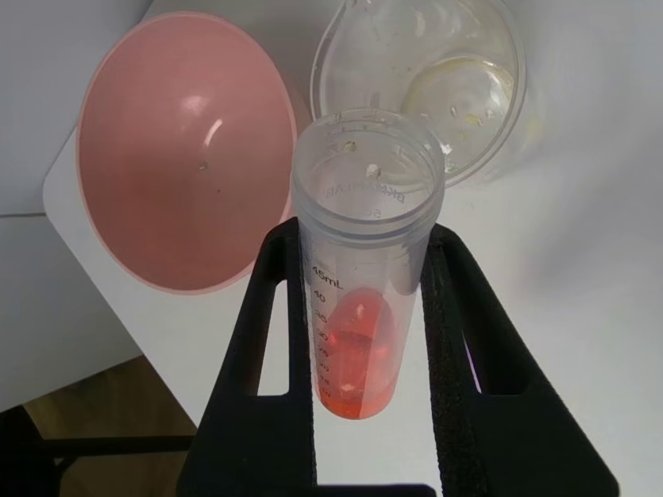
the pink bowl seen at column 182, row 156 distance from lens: 0.342 m
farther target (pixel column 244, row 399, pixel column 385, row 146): Pixel column 385, row 146
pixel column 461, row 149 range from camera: 0.287 m
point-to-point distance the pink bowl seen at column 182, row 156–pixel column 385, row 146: 0.262 m
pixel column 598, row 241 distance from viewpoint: 0.267 m
